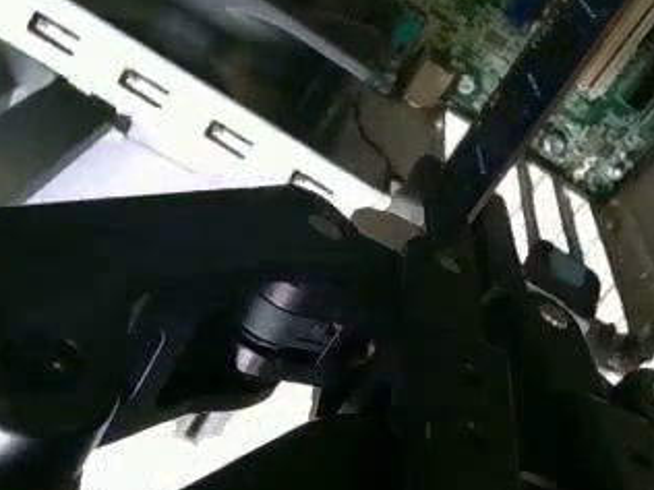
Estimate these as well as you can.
1. how far away is the surface at x=203, y=38 from the camera in this shot
Use a full sentence.
The camera is separated from the surface at x=203, y=38 by 20.0 cm.
2. how far away is the surface at x=489, y=87 from the camera in this shot
Use a full sentence.
The camera is separated from the surface at x=489, y=87 by 33.7 cm.
3. how far away is the surface at x=328, y=397 from the camera in this shot
Use a full sentence.
The camera is separated from the surface at x=328, y=397 by 11.1 cm.
4. how far away is the surface at x=472, y=354 from the camera in this shot
Use a full sentence.
The camera is separated from the surface at x=472, y=354 by 9.4 cm.
